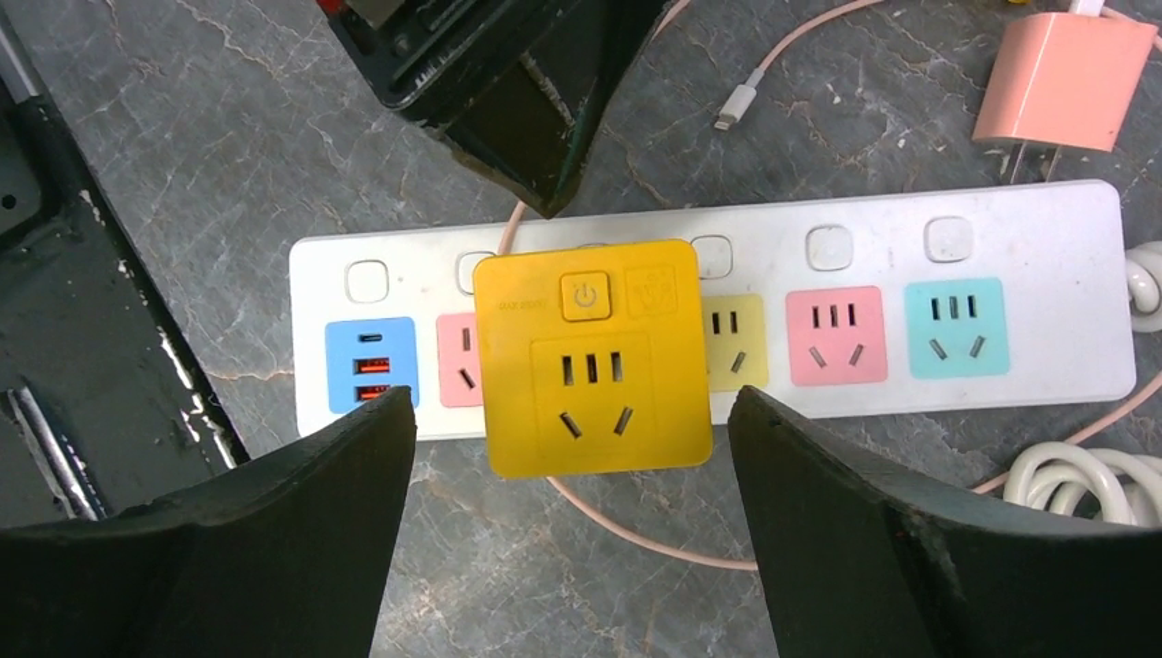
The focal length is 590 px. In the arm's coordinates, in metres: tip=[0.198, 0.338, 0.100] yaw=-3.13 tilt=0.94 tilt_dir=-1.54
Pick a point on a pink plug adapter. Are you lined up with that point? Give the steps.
Pink plug adapter: at (1070, 58)
Spot straight below the gripper: (572, 396)
Error right in the image ~ 0.176 m
Error up in the image ~ 0.117 m
Image right, in the arm's axes = (cos(yaw), sin(yaw)) = (cos(-3.13), sin(-3.13)) = (-1.000, -0.012)
Image up, in the arm's axes = (-sin(yaw), cos(yaw)) = (0.012, -1.000)
Move = error right * image right + error up * image up = 0.176 * (-1.000, -0.012) + 0.117 * (0.012, -1.000) = (-0.175, -0.119) m
Target = tip + move = (0.198, 0.338) + (-0.175, -0.119) = (0.023, 0.219) m
Distance to move = sqrt((-0.175)**2 + (-0.119)**2) = 0.212 m
Lined up (within 0.02 m)? 0.212 >= 0.02, so no
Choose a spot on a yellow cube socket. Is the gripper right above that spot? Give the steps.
Yellow cube socket: at (587, 311)
Spot straight below the gripper: (572, 396)
Error right in the image ~ 0.004 m
Error up in the image ~ 0.022 m
Image right, in the arm's axes = (cos(yaw), sin(yaw)) = (cos(-3.13), sin(-3.13)) = (-1.000, -0.012)
Image up, in the arm's axes = (-sin(yaw), cos(yaw)) = (0.012, -1.000)
Move = error right * image right + error up * image up = 0.004 * (-1.000, -0.012) + 0.022 * (0.012, -1.000) = (-0.004, -0.022) m
Target = tip + move = (0.198, 0.338) + (-0.004, -0.022) = (0.194, 0.316) m
Distance to move = sqrt((-0.004)**2 + (-0.022)**2) = 0.022 m
Lined up (within 0.02 m)? 0.022 >= 0.02, so no
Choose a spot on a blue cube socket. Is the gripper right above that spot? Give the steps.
Blue cube socket: at (373, 363)
Spot straight below the gripper: (572, 396)
Error right in the image ~ -0.076 m
Error up in the image ~ 0.009 m
Image right, in the arm's axes = (cos(yaw), sin(yaw)) = (cos(-3.13), sin(-3.13)) = (-1.000, -0.012)
Image up, in the arm's axes = (-sin(yaw), cos(yaw)) = (0.012, -1.000)
Move = error right * image right + error up * image up = -0.076 * (-1.000, -0.012) + 0.009 * (0.012, -1.000) = (0.076, -0.008) m
Target = tip + move = (0.198, 0.338) + (0.076, -0.008) = (0.274, 0.330) m
Distance to move = sqrt(0.076**2 + (-0.008)**2) = 0.076 m
Lined up (within 0.02 m)? 0.076 >= 0.02, so no
